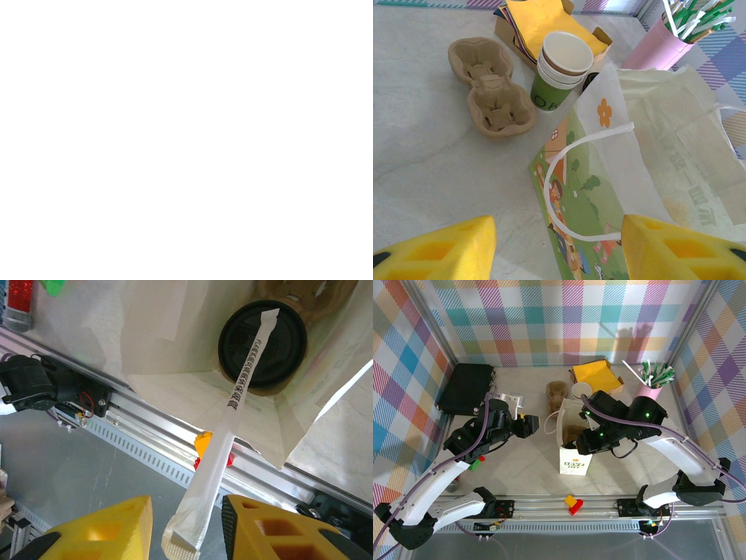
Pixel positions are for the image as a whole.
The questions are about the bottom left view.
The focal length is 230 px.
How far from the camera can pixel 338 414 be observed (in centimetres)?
32.9

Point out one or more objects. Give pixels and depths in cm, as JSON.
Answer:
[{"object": "takeout coffee", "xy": [282, 338], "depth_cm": 22.2}, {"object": "wrapped straw", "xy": [244, 374], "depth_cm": 16.4}]

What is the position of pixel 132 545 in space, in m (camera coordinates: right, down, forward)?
(-0.014, 0.034, 0.062)

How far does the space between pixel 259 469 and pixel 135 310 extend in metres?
0.333

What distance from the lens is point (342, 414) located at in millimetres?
327

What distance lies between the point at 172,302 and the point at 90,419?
1.344 feet

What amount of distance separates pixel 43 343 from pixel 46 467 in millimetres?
311

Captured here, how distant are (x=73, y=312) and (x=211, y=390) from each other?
0.405 meters

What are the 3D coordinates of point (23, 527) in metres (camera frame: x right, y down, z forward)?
(-0.471, 0.314, 0.667)

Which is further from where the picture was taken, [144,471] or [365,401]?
[144,471]

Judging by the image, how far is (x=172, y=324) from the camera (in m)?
0.166

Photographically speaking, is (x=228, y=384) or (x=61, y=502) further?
(x=61, y=502)

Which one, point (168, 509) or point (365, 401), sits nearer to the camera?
point (365, 401)

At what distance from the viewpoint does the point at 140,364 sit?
15.7cm

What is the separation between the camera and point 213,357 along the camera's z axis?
28.3 cm

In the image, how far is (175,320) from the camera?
168 millimetres

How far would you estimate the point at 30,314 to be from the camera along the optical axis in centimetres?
49.6

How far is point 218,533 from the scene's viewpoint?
1.467ft
